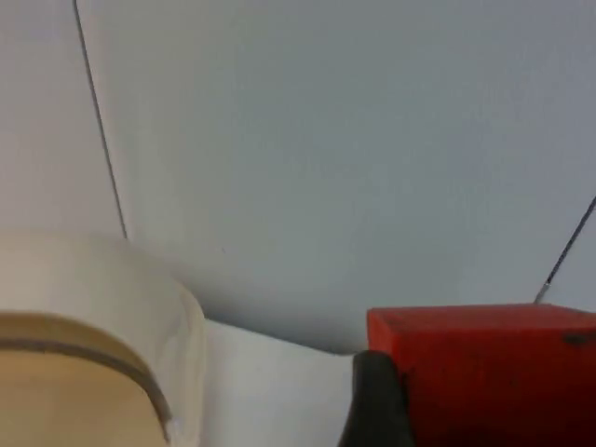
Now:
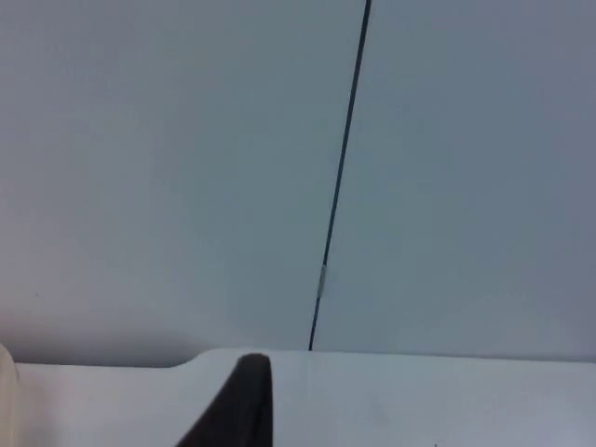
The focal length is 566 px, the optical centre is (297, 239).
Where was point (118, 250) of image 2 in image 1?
[317, 214]
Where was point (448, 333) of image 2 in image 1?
out of view
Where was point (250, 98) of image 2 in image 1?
[533, 60]
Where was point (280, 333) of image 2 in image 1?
hidden
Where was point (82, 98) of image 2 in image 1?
[332, 38]
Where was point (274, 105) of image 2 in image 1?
[561, 73]
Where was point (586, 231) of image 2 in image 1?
out of view
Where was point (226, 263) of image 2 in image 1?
[430, 251]
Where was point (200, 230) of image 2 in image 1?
[413, 209]
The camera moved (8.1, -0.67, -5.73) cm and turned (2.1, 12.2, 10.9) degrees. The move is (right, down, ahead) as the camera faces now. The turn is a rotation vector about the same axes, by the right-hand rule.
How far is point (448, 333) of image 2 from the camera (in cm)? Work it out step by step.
In image 1: out of view, so can't triangulate
Depth ≈ 64.9 cm
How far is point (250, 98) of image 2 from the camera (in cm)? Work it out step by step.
In image 1: (533, 60)
Lens distortion: small
Without the rotation = (533, 60) rotated by (-2.1, -12.2, -10.9) degrees = (367, 64)
Parallax in x = 367 - 250 = 117 px
Pixels from centre = 367 - 297 = 70 px
Depth = (focal length · move right - pixels from centre · move ahead) / parallax = (566 · 8.1 - 70 · (-5.73)) / 117 = (4584.6 - (-401.1)) / 117 = 4985.7 / 117 = 42.6 cm
